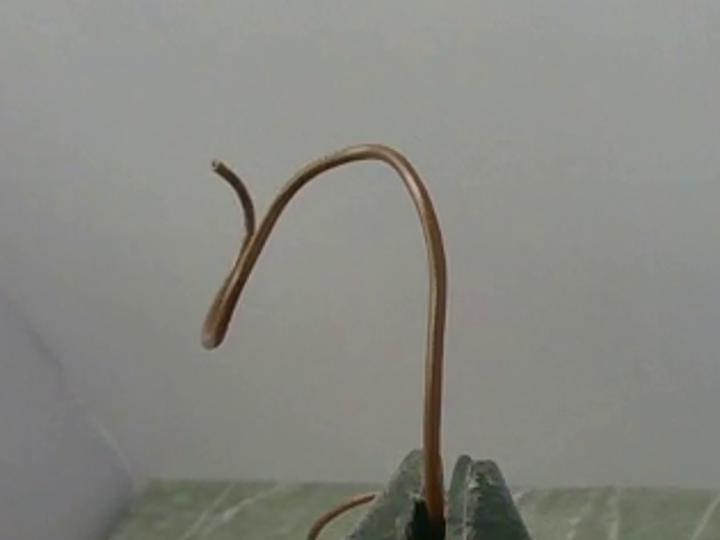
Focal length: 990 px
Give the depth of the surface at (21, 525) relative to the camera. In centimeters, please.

Estimated at 100.3 cm.

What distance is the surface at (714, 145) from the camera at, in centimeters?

Roughly 61.3 cm from the viewpoint.

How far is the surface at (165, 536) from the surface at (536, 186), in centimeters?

56.9 cm or so.

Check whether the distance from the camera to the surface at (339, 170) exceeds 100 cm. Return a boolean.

false

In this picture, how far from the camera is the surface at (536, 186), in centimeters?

About 68.7 cm from the camera.

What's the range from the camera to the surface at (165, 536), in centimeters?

The depth is 102.4 cm.

